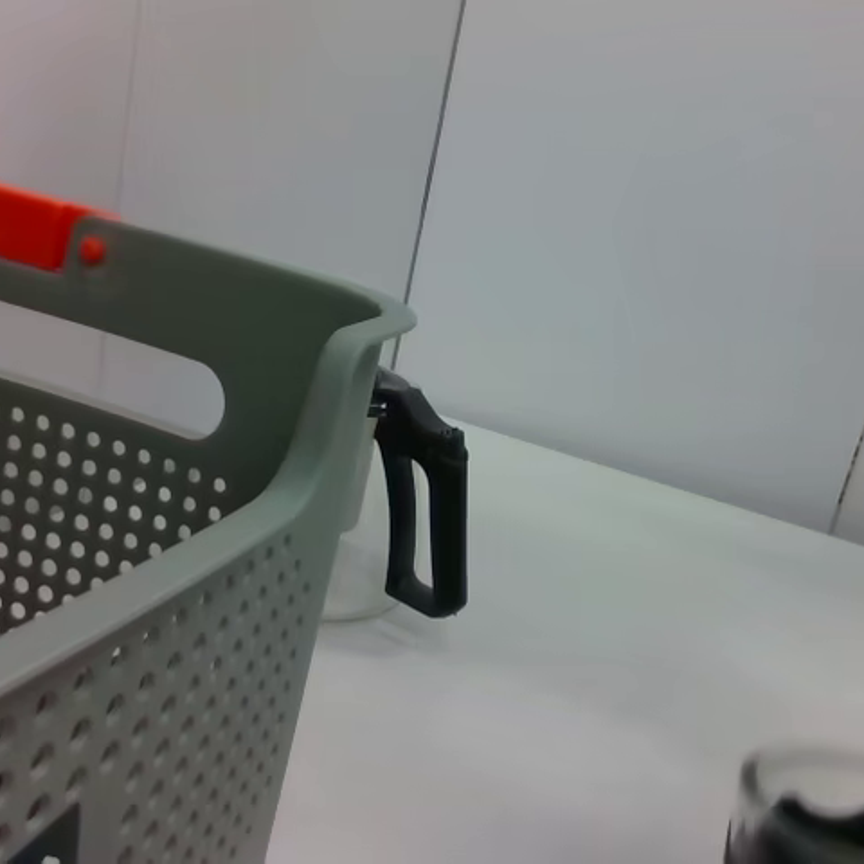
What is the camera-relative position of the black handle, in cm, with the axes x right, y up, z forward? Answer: (-1.9, 0.3, 50.2)
